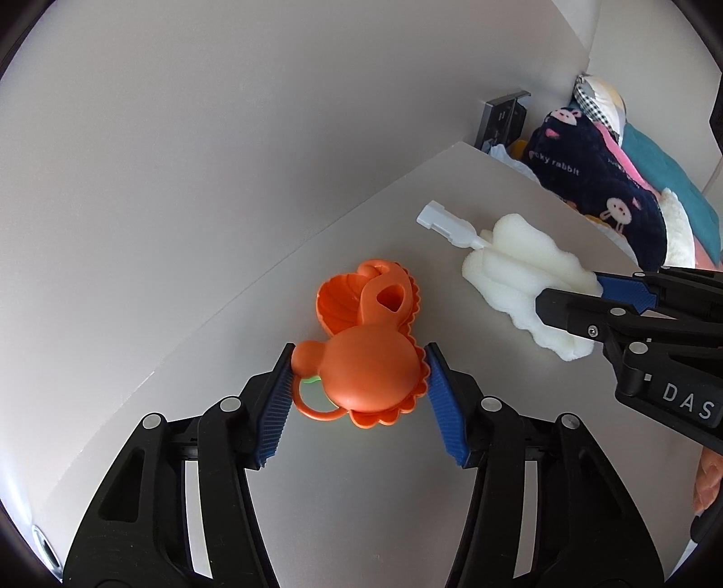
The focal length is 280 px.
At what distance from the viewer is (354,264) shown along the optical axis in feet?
0.504

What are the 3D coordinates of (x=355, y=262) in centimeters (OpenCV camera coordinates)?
(-0.4, -1.4, 15.5)

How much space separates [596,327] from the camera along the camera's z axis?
81mm

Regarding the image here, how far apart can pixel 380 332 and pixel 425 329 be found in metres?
0.041

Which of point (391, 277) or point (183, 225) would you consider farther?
point (391, 277)

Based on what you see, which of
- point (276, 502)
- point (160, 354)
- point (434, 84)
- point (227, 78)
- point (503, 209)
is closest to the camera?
point (227, 78)

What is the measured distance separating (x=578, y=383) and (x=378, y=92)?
0.640ft

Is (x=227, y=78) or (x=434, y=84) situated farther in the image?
(x=434, y=84)

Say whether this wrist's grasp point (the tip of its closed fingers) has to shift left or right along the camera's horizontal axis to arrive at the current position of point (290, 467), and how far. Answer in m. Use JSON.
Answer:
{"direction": "left", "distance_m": 0.031}

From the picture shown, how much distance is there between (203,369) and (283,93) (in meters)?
0.131

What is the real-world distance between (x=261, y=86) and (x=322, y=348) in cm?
10.2

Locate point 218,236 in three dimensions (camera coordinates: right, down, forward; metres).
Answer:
(-0.064, -0.023, 0.110)

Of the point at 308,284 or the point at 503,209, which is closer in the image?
the point at 308,284

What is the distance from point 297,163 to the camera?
119mm

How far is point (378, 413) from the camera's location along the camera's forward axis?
0.088 metres

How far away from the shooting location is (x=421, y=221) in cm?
14.0

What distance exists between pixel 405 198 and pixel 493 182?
8.3cm

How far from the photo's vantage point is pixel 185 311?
0.117 metres

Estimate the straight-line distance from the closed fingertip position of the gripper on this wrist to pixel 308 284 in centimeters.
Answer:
4.9

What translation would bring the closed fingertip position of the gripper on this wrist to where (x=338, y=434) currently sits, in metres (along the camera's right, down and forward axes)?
(-0.010, 0.028, -0.023)

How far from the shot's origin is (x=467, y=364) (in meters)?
0.124

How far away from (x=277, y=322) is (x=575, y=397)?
166mm

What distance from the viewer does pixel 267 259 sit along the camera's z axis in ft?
0.473

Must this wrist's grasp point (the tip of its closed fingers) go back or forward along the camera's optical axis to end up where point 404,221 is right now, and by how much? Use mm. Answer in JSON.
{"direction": "forward", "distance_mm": 41}

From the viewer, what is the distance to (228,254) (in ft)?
0.396

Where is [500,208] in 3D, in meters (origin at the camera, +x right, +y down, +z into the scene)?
(0.102, -0.058, 0.183)

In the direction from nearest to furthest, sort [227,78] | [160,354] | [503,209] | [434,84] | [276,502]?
[227,78] < [276,502] < [160,354] < [434,84] < [503,209]
